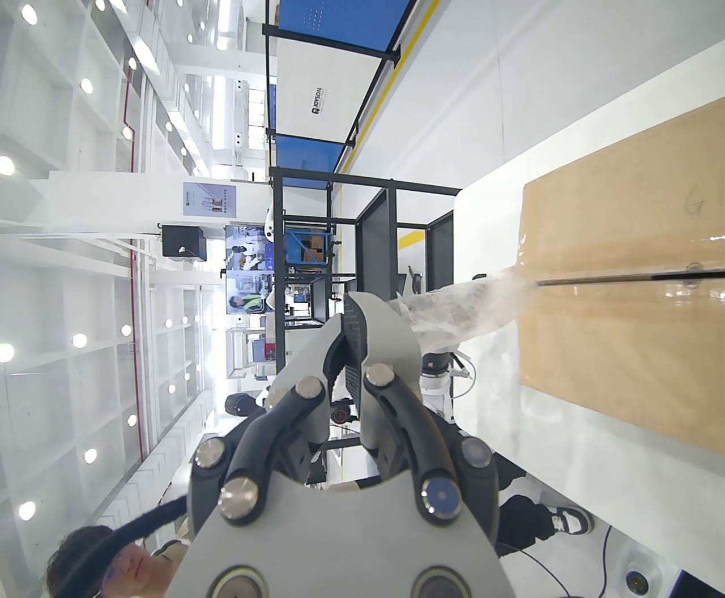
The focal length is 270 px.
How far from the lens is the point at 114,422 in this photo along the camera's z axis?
3549 millimetres

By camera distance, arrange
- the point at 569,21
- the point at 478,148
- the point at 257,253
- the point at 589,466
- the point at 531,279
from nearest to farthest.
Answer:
the point at 531,279 → the point at 589,466 → the point at 569,21 → the point at 478,148 → the point at 257,253

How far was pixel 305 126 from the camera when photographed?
323.2 centimetres

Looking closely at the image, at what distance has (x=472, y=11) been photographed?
4.781 feet

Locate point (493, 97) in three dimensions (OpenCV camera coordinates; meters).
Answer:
(0.713, -1.074, 1.365)

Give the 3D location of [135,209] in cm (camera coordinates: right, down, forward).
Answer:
(-251.3, -102.7, 293.4)

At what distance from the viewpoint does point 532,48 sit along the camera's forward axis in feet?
3.68

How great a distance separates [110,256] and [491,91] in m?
4.75

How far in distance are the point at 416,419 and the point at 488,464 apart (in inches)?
0.76

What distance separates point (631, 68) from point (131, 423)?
5836mm

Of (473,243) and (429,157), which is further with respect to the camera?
(429,157)

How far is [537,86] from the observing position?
112.4 cm

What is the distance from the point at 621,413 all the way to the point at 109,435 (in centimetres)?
504.9

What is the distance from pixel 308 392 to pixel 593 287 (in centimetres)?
28.3

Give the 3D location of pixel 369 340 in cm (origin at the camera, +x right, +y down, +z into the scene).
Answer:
(0.4, 1.5, 9.8)

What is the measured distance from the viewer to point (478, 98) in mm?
1467

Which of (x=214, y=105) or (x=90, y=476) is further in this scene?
(x=214, y=105)

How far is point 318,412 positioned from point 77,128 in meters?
4.69

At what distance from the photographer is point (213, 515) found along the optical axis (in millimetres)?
54

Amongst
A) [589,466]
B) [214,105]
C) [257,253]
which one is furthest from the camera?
[214,105]

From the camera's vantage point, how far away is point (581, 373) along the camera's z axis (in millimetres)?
253

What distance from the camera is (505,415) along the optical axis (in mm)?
548
